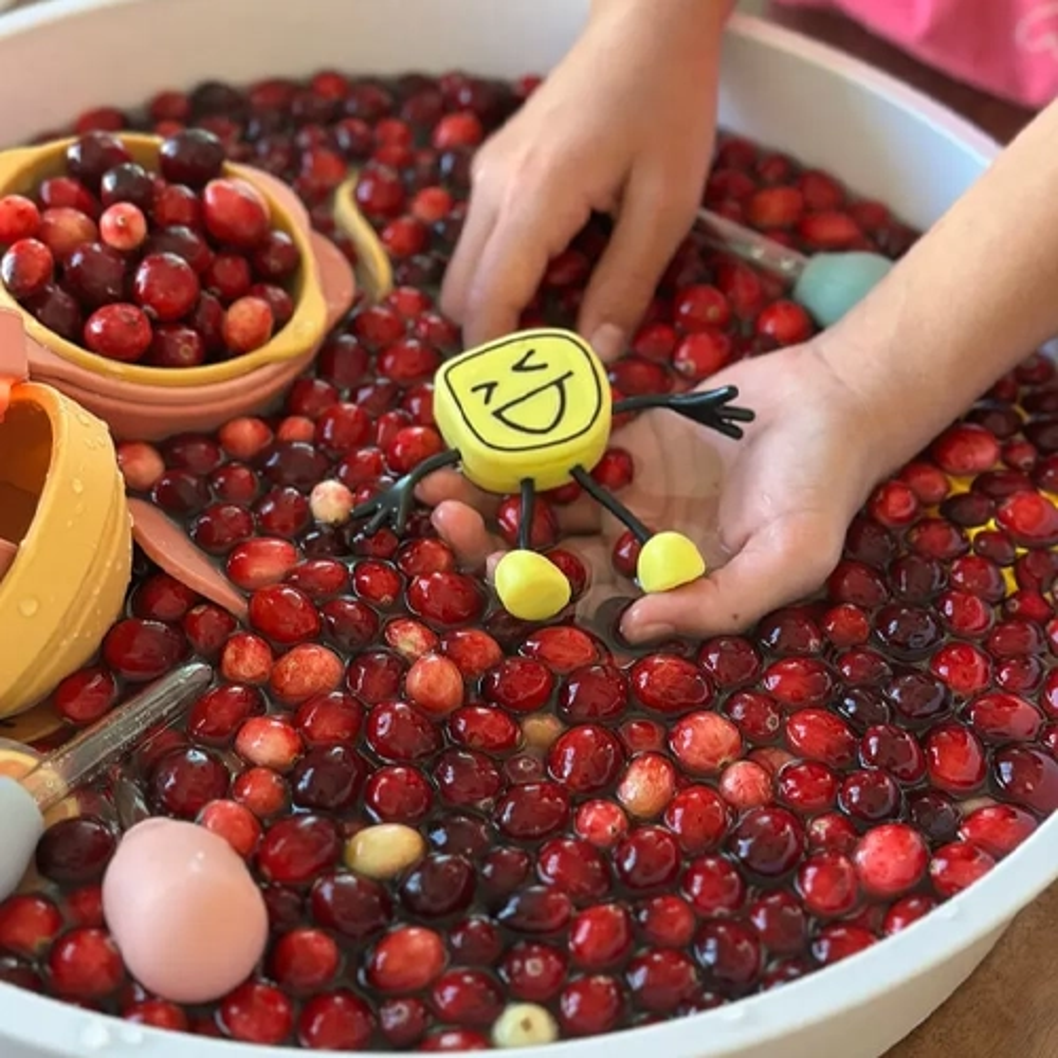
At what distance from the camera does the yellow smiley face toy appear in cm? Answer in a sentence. The yellow smiley face toy sits 58.2 centimetres from the camera.
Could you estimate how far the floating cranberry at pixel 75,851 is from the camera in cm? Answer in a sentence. From the viewpoint of this photo, the floating cranberry at pixel 75,851 is 51.7 centimetres away.
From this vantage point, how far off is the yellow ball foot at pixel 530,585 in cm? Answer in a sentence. The yellow ball foot at pixel 530,585 is at a depth of 56.3 centimetres.
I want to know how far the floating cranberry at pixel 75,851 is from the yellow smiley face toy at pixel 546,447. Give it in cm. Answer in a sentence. Measured in 3D, the distance from the floating cranberry at pixel 75,851 to the yellow smiley face toy at pixel 546,447 is 15.3 centimetres.
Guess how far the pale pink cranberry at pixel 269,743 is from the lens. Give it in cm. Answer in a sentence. The distance from the camera to the pale pink cranberry at pixel 269,743 comes out to 54.3 centimetres.
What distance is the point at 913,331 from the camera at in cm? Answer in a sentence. The point at 913,331 appears at a camera distance of 61.3 centimetres.
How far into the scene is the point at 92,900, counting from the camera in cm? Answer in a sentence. The z-distance from the camera to the point at 92,900 is 51.3 centimetres.
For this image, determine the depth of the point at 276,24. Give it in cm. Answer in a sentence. The point at 276,24 appears at a camera distance of 73.0 centimetres.
